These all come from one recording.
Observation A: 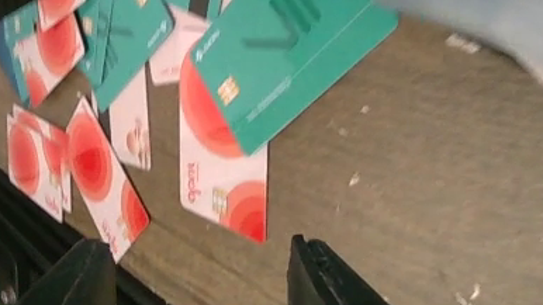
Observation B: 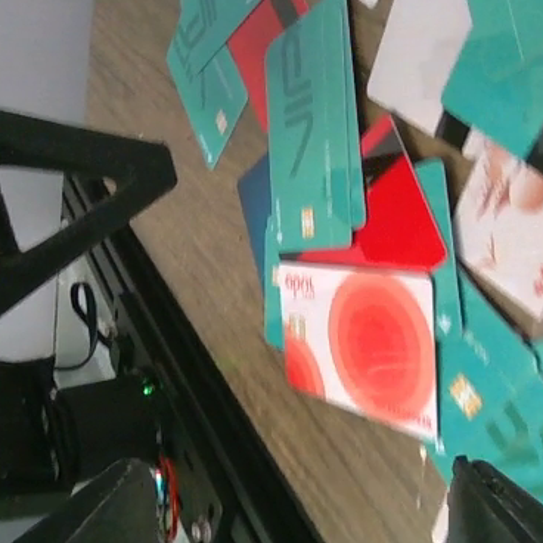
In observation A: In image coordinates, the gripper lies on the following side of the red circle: right.
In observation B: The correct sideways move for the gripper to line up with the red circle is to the right.
